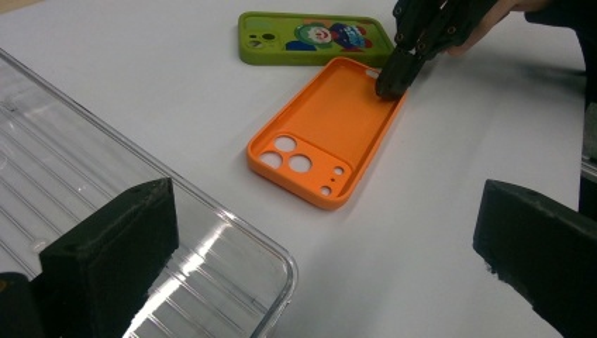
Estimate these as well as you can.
Comparing the green case located at x=282, y=38 with the orange case located at x=311, y=149, the nearer to the camera is the orange case.
The orange case located at x=311, y=149 is roughly 0.08m across.
